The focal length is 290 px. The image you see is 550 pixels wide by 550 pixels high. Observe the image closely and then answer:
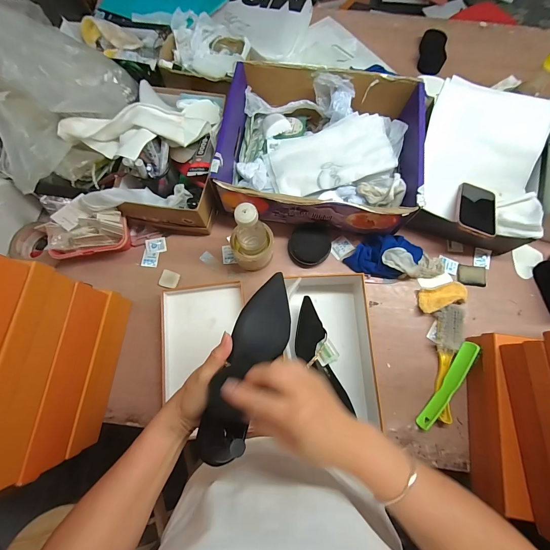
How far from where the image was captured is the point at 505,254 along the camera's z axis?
648 millimetres

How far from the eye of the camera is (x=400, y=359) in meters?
0.60

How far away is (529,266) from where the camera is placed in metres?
0.64

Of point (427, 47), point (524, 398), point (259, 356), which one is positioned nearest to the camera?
point (259, 356)

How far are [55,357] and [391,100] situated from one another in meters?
0.81

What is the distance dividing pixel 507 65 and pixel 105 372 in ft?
4.29

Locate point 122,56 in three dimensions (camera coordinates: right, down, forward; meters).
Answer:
(-0.387, -0.554, 0.730)

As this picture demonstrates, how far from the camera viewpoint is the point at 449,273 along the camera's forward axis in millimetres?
641

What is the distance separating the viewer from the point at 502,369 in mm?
510

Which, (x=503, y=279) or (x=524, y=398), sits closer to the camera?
(x=524, y=398)

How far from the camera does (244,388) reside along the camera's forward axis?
292mm

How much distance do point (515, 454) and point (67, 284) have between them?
0.77 metres

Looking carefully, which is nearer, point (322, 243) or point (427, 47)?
point (322, 243)

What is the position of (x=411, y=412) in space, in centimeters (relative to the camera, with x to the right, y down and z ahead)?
(27.3, 27.5, 57.5)

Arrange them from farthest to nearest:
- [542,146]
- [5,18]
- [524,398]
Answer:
[542,146]
[5,18]
[524,398]

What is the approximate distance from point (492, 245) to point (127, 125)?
829 mm

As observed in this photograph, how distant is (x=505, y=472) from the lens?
47.1cm

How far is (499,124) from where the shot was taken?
0.63m

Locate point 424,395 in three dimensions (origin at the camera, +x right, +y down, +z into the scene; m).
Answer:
(0.301, 0.244, 0.582)

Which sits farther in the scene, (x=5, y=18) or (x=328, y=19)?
(x=328, y=19)

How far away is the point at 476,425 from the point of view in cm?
54.6

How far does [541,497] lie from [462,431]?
5.37 inches

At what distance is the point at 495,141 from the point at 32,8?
3.200ft
